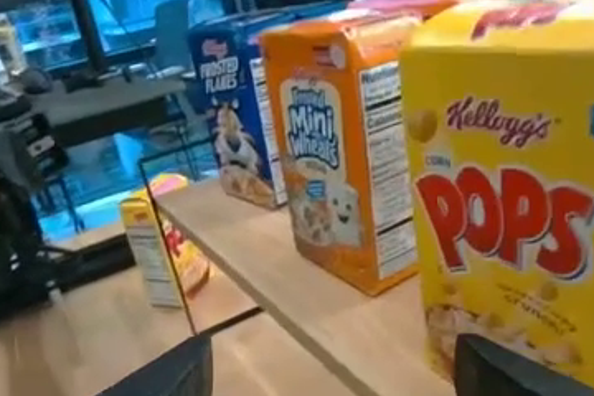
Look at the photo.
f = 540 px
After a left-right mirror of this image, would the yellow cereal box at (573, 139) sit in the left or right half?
Left
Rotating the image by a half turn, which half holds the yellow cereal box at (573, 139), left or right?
Left
